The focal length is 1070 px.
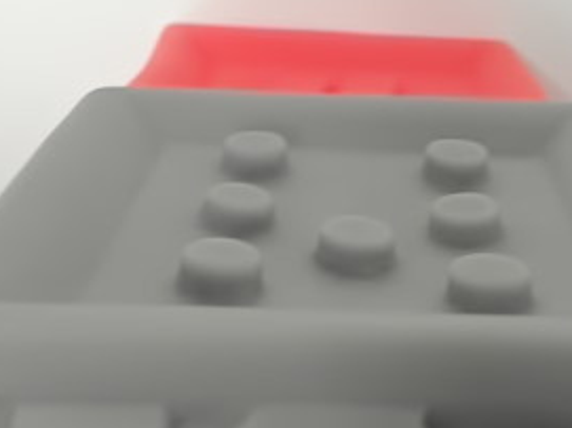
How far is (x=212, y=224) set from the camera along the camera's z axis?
0.09 metres

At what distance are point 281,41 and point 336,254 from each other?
8.3 cm

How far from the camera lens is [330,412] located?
0.226 feet

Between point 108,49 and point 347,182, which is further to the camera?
point 108,49

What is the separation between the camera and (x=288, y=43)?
158 mm

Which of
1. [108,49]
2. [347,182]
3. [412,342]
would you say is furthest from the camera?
[108,49]

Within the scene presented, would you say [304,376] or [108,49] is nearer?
[304,376]

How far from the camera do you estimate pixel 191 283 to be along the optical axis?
0.08 meters

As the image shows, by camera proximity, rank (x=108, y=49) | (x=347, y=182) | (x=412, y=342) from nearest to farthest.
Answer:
(x=412, y=342) → (x=347, y=182) → (x=108, y=49)

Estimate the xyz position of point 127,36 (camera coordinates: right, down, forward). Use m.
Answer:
(-0.025, -0.028, 0.166)

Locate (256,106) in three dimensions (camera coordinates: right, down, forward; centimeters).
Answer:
(-0.3, -1.1, 10.7)

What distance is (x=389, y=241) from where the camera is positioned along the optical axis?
3.23 inches

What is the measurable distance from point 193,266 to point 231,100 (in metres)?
0.03

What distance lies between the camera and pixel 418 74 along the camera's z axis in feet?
0.48

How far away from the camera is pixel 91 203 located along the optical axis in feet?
0.29

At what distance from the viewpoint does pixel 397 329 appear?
68mm

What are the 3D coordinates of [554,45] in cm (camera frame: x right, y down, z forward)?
(4.2, -2.6, 16.2)

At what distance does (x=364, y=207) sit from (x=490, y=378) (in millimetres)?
27

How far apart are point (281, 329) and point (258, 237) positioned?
0.062ft

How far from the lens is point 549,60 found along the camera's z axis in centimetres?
16.3

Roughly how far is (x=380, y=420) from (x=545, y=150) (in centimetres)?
4.5

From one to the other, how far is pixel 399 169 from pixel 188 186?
0.78 inches

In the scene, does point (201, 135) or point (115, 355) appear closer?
point (115, 355)
